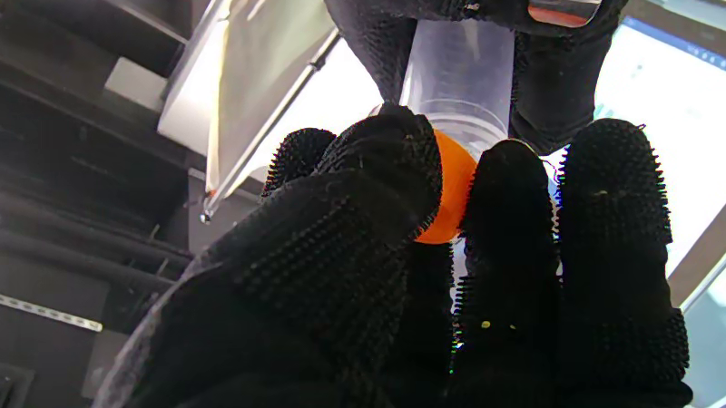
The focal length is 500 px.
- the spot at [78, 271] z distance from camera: 2.91 metres.
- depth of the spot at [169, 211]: 4.10 metres.
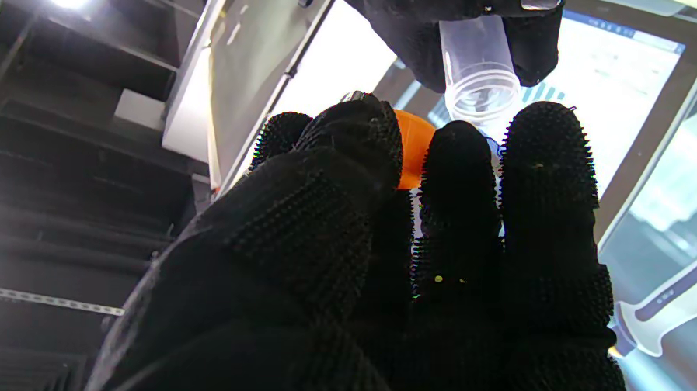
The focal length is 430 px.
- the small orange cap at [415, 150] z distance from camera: 0.13 metres.
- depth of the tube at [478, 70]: 0.18 metres.
